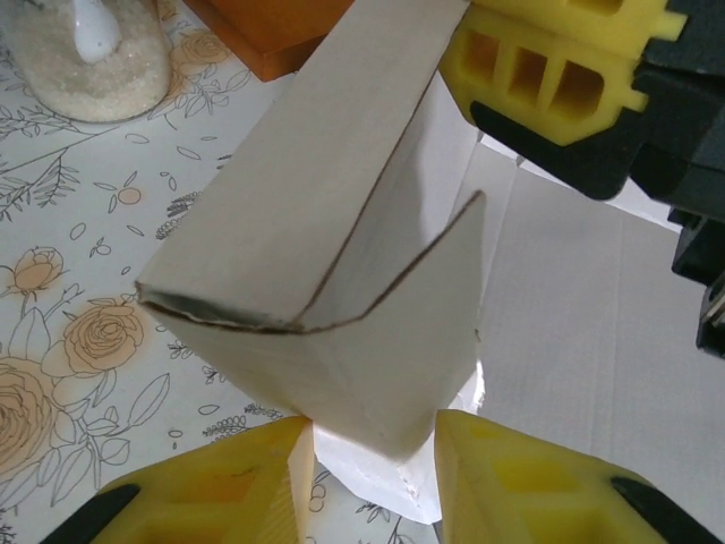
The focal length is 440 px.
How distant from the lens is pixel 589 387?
0.652ft

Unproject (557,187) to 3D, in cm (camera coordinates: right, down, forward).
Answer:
(11.2, -5.0, 25.6)

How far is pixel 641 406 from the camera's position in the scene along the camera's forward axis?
0.655ft

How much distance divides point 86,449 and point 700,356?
0.897 ft

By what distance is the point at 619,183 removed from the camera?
0.261 ft

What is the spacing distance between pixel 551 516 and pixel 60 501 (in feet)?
0.49

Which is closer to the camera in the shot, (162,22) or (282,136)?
(282,136)

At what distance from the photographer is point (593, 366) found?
0.670 feet

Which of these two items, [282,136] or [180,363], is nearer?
[282,136]

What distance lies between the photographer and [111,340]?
164 millimetres

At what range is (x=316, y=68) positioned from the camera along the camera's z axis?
0.252ft

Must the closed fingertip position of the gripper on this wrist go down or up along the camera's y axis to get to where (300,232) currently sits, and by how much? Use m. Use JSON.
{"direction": "up", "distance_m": 0.040}

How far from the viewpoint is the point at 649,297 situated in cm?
23.2

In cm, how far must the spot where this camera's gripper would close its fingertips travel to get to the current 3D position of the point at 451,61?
8.4

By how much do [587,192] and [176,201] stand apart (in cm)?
17.2

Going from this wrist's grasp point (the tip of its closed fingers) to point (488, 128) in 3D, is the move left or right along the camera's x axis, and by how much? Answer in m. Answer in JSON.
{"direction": "right", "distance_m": 0.026}

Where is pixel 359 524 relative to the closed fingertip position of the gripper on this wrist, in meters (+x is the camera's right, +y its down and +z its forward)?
(-0.004, 0.054, 0.060)

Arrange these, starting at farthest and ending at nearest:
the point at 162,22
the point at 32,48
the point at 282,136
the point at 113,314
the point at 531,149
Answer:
1. the point at 162,22
2. the point at 32,48
3. the point at 113,314
4. the point at 531,149
5. the point at 282,136

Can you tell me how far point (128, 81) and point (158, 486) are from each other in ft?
0.64

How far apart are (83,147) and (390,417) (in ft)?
0.65

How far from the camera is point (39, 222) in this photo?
179mm

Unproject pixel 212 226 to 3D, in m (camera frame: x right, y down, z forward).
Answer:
(-0.021, -0.006, 0.061)

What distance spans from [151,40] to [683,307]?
300 mm

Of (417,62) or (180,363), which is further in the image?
(180,363)

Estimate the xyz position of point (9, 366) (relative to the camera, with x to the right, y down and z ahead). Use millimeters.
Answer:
(-125, 33, 153)

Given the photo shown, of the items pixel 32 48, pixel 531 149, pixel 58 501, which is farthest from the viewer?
pixel 32 48

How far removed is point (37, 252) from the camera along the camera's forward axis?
174mm
